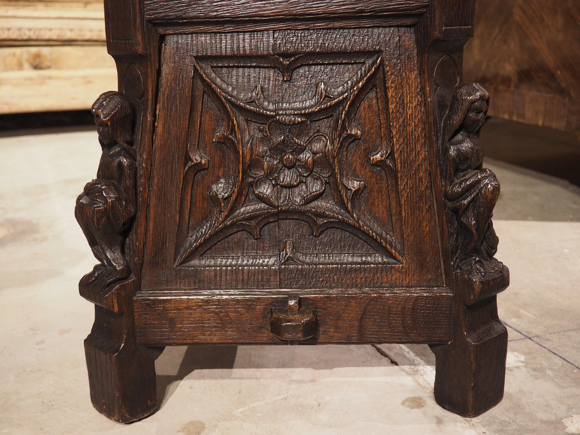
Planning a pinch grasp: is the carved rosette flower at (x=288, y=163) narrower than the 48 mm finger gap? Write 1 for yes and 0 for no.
0
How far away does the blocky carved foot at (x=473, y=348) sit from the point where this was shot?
885 mm
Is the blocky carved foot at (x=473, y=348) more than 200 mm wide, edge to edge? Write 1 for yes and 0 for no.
0
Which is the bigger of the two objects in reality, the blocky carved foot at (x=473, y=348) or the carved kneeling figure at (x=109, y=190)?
the carved kneeling figure
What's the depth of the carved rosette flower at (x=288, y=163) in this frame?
885 mm
